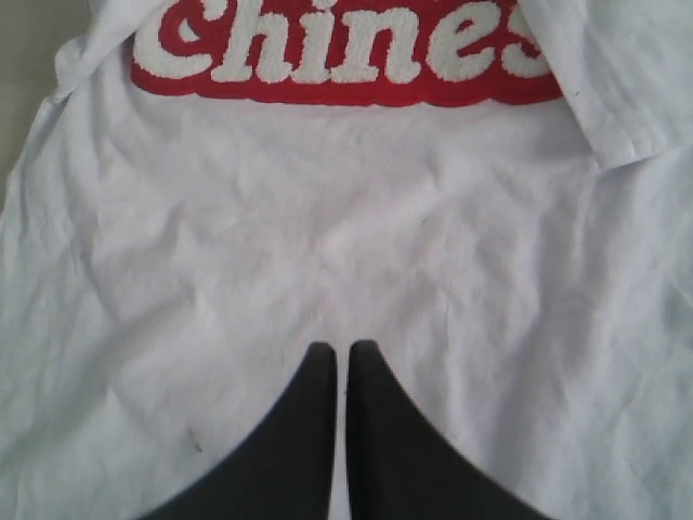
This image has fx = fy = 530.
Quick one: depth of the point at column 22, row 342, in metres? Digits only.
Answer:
0.313
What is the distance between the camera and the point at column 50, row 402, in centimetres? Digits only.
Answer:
29.4
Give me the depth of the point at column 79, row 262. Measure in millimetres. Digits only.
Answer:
314
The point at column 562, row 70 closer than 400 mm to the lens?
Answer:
Yes.
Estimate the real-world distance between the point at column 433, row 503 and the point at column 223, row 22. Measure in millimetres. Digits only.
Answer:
320
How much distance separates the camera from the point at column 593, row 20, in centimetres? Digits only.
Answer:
22.8
